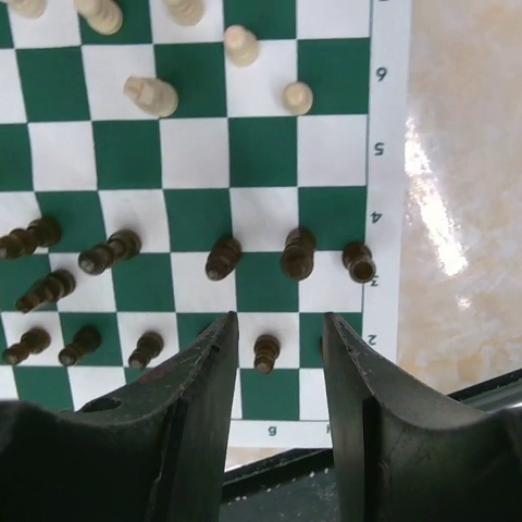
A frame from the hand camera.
gripper approach offset of the board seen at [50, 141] ... 4.8 inches.
gripper lateral delta to the board ... 5.1 inches to the left.
